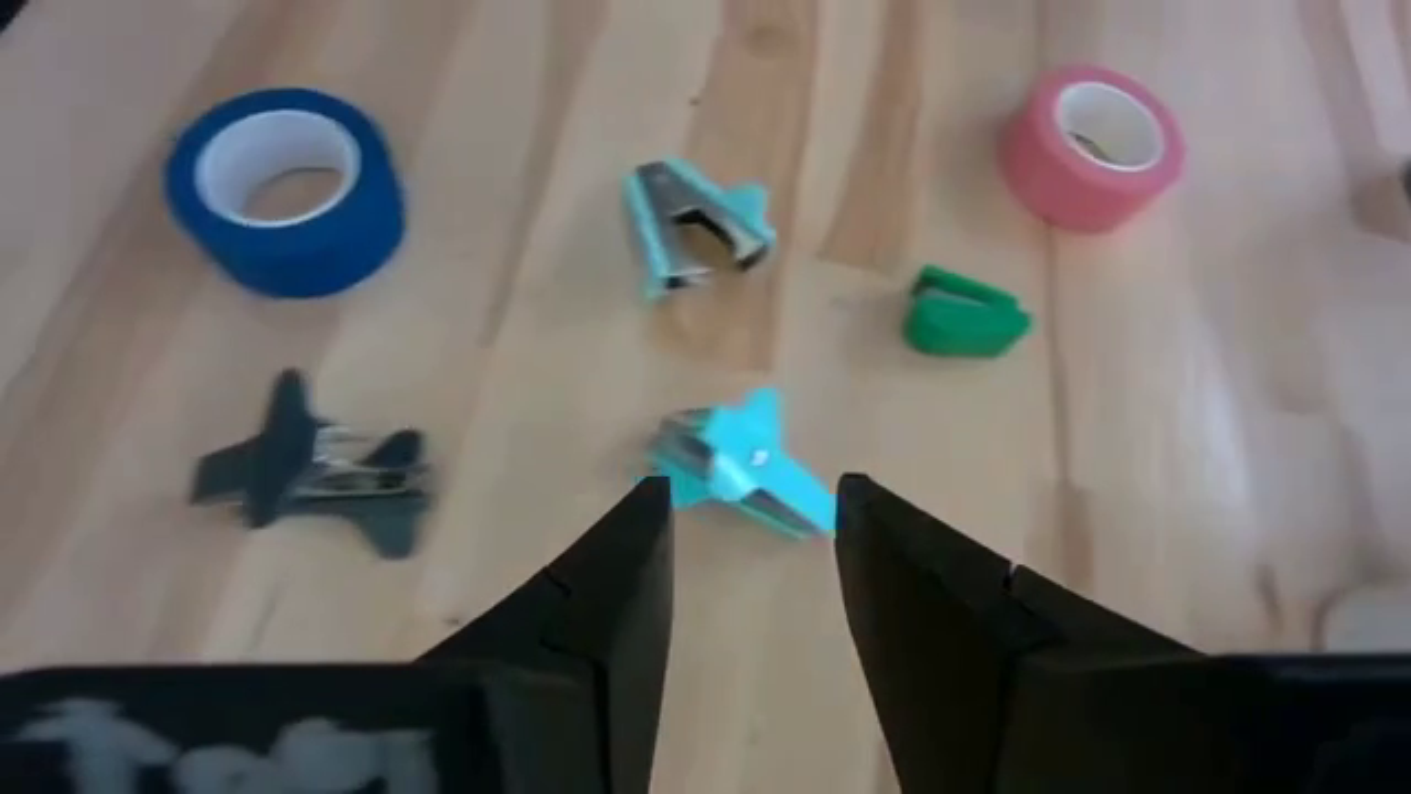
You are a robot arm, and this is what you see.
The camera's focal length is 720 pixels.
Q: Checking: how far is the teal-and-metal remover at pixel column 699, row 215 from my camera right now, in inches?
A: 9.3 in
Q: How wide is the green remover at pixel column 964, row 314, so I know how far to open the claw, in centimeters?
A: 2.6 cm
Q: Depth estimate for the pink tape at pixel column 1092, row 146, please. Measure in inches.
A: 10.9 in
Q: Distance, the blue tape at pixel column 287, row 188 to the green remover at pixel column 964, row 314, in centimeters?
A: 22.6 cm
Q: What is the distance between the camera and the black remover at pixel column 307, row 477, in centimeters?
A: 16.0 cm
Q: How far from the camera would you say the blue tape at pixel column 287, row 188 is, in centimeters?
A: 23.2 cm
